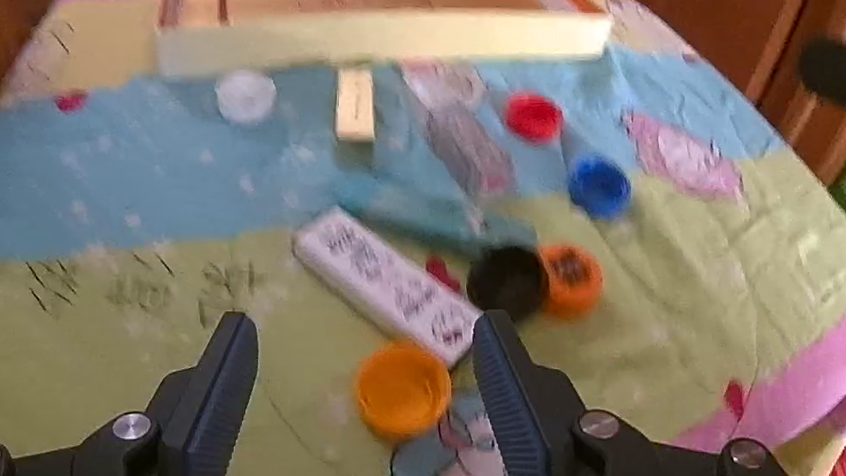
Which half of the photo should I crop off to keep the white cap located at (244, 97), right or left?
right

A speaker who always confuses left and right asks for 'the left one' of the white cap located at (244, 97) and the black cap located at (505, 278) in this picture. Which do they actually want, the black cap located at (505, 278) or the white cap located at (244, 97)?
the black cap

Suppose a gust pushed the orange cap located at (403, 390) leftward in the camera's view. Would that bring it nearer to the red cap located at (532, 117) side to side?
no

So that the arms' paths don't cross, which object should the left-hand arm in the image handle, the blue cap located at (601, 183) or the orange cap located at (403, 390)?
the orange cap

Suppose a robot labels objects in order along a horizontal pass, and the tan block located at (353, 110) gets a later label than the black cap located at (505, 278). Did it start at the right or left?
right

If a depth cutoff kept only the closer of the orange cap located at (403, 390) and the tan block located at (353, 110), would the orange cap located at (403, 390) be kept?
yes

